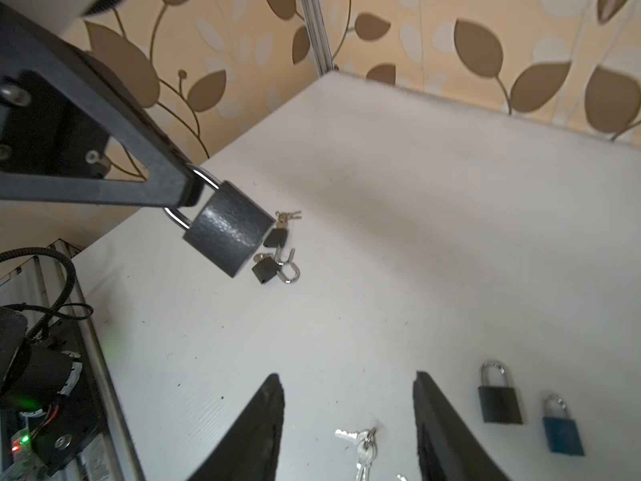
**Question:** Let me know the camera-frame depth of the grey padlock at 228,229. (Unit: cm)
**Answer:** approximately 12.5 centimeters

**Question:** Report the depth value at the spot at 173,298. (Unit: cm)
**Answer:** approximately 43.5 centimeters

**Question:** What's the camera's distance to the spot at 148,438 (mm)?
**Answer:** approximately 329 millimeters

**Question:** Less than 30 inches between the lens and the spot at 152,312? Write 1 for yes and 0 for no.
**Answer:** 1

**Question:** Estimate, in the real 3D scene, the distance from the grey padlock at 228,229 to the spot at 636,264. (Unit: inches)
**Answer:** approximately 16.9 inches

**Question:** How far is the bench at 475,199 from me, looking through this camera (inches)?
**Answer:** approximately 14.9 inches

